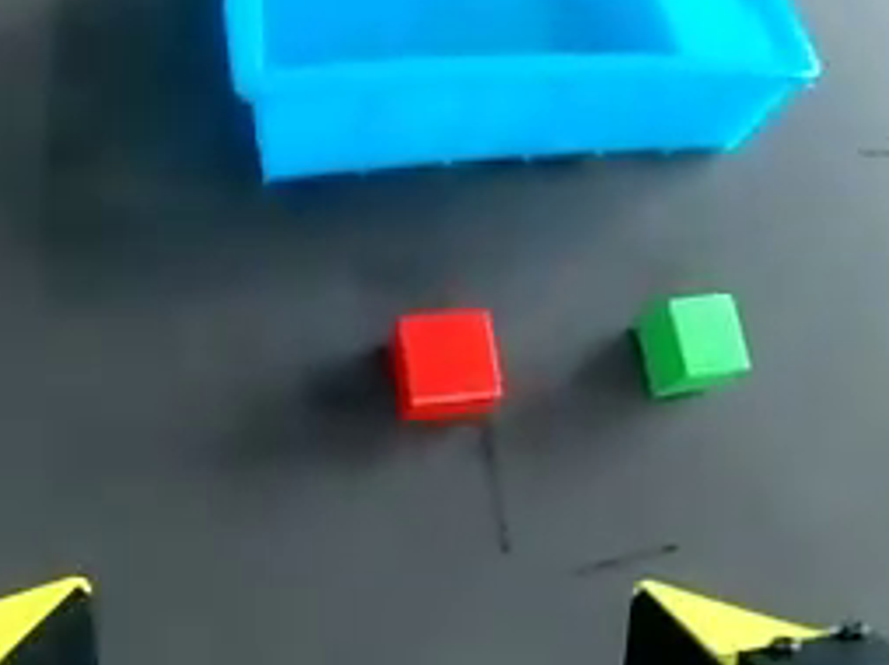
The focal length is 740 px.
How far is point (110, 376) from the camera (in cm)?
25.7
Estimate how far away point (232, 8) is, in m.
0.225
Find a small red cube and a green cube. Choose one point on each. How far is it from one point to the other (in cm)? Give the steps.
Small red cube: pixel (446, 351), depth ≈ 24.0 cm
Green cube: pixel (687, 334), depth ≈ 24.5 cm
Offset across the image ≈ 8.9 cm
Depth offset = 24.5 - 24.0 = 0.5 cm
Total distance = √(offset across the image² + depth offset²) = √(8.9² + 0.5²) = 8.9 cm
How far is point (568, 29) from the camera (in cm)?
31.9
